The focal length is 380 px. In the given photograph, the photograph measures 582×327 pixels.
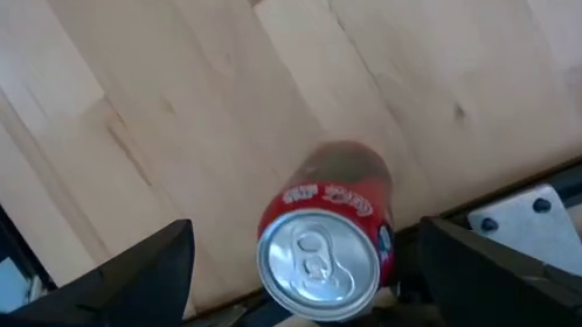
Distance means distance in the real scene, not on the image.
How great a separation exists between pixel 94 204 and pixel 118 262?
0.302 meters

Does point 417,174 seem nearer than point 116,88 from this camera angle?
Yes

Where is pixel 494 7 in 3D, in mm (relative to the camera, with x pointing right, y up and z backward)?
(120, 92, -233)

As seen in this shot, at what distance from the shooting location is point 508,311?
7.3cm

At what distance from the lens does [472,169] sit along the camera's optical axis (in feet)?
0.842

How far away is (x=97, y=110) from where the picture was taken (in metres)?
0.313

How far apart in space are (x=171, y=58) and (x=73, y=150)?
0.429 ft

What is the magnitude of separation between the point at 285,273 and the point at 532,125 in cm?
18.3

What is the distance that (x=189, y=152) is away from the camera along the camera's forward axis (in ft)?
0.992

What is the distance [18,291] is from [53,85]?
24.7 centimetres

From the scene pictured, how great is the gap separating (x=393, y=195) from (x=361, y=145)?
43 millimetres

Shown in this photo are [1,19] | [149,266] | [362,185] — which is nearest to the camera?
[149,266]

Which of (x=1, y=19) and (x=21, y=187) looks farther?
(x=21, y=187)

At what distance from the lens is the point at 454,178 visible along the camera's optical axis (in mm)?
261

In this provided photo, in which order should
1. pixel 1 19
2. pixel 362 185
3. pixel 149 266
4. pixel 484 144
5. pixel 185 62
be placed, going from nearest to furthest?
pixel 149 266 → pixel 362 185 → pixel 484 144 → pixel 185 62 → pixel 1 19

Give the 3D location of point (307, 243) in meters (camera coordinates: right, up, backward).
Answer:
(0.007, -0.035, -0.165)

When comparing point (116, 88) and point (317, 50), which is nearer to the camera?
point (317, 50)

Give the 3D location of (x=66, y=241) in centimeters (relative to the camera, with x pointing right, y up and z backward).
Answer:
(-22.2, -7.7, -35.9)

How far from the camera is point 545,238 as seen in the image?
0.235 m

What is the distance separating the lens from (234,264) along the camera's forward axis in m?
0.318

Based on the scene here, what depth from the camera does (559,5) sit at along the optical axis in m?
0.226

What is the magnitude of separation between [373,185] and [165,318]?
0.136 meters

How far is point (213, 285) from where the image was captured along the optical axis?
33.0cm
